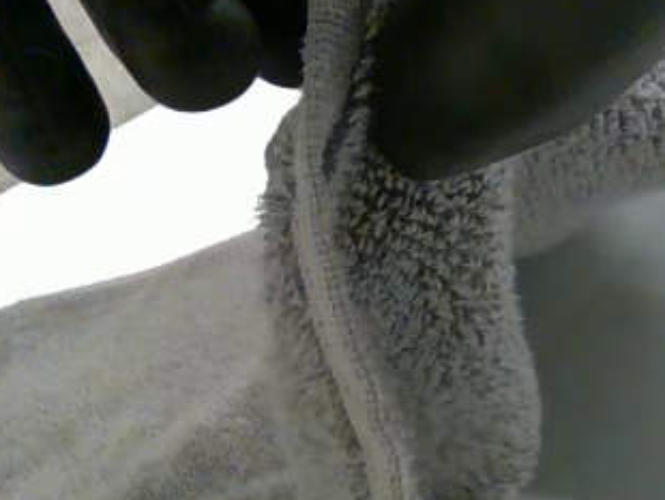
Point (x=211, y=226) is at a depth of 50.4 centimeters.
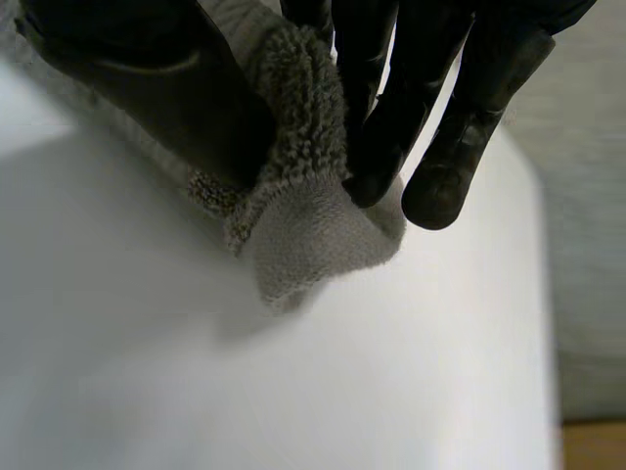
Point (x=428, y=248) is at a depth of 25.3 centimeters.
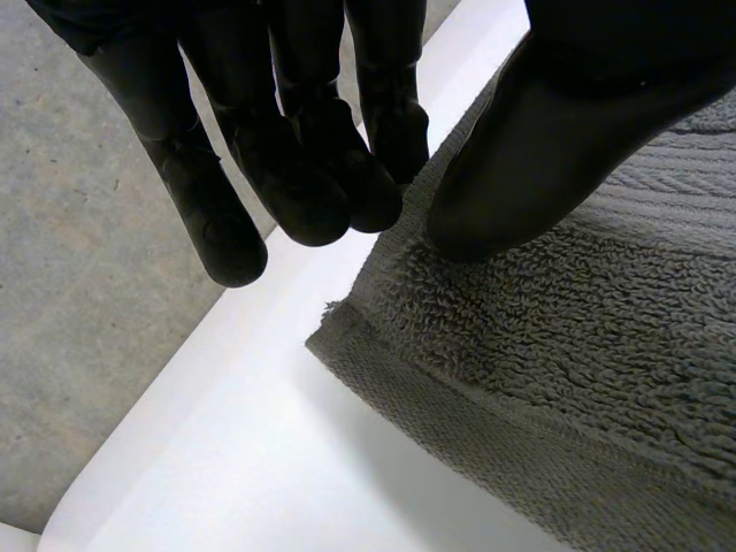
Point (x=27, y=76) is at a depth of 40.1 centimeters.
